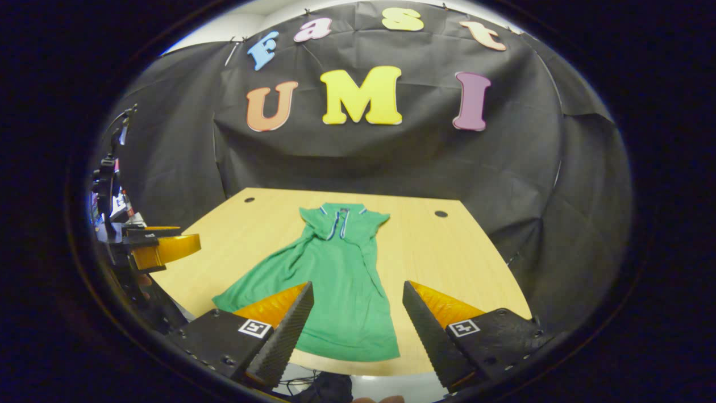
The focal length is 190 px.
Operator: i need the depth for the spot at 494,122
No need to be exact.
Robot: 53 cm.
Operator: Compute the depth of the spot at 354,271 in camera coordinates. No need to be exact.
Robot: 41 cm.
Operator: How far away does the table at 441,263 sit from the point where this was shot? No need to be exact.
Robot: 43 cm.
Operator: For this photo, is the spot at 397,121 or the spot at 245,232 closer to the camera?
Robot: The spot at 245,232.
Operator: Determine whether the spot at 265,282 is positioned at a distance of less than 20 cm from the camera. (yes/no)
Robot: No.
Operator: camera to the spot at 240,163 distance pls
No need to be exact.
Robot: 91 cm.
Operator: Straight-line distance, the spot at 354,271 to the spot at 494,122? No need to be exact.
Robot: 83 cm.
